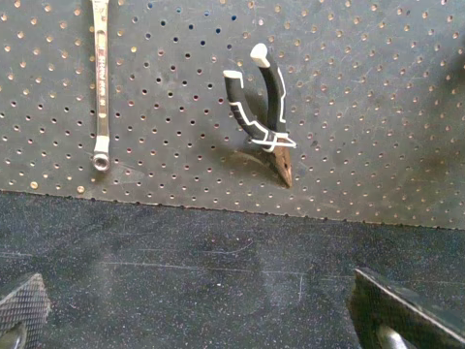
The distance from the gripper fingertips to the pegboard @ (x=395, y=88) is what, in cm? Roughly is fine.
34 cm, roughly.
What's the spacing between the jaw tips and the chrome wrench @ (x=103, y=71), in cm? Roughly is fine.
That's about 26 cm.
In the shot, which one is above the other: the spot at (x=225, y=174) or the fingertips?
The spot at (x=225, y=174) appears above the fingertips in the shot.
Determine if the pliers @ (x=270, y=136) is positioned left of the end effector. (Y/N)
N
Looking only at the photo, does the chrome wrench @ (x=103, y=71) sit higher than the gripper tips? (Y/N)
Y.
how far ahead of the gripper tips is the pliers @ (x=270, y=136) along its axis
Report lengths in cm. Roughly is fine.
Estimated 23 cm.
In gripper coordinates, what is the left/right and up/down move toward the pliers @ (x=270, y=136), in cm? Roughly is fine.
Move 6 cm to the right and 3 cm down.
